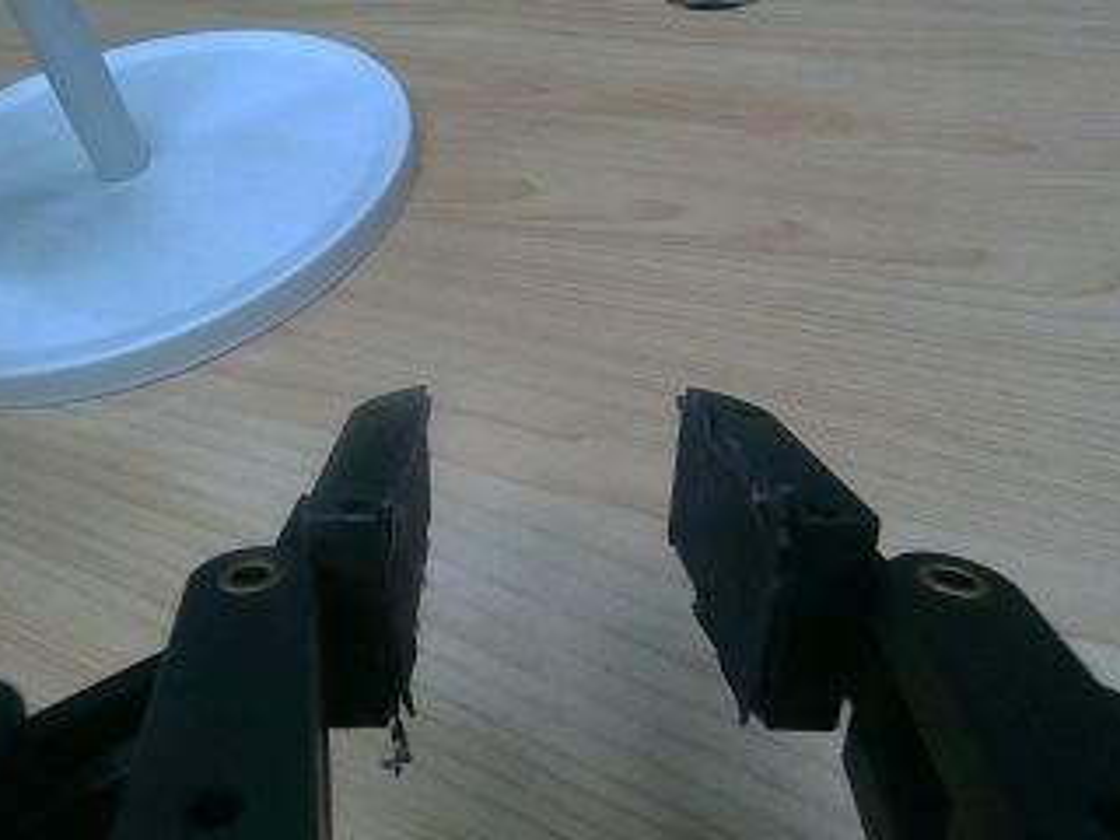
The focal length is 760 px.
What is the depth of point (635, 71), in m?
0.296
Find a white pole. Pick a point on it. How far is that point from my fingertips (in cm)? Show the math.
Where the fingertips would meet: pixel (538, 463), depth ≈ 11.2 cm
White pole: pixel (78, 82), depth ≈ 24.4 cm
Forward = object depth − fingertip depth = 24.4 − 11.2 = 13.2 cm
Right of the fingertips ≈ -13.8 cm
Down from the fingertips ≈ -11.6 cm
Total distance = √(forward² + right² + down²) = √(13.2² + (-13.8)² + (-11.6)²) = 22.3 cm
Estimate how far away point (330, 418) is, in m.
0.199
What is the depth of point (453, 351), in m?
0.209
